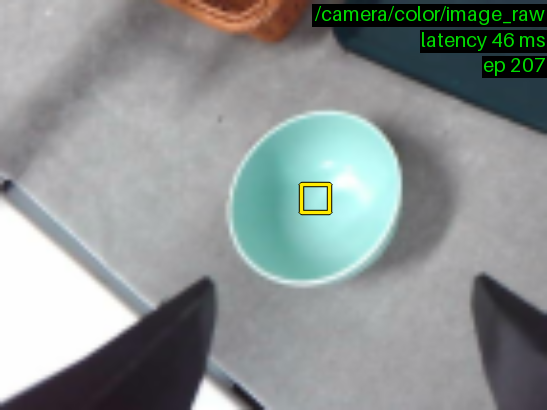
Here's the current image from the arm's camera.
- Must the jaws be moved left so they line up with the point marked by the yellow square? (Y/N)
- Y
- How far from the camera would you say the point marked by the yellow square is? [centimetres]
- 40.5 centimeters
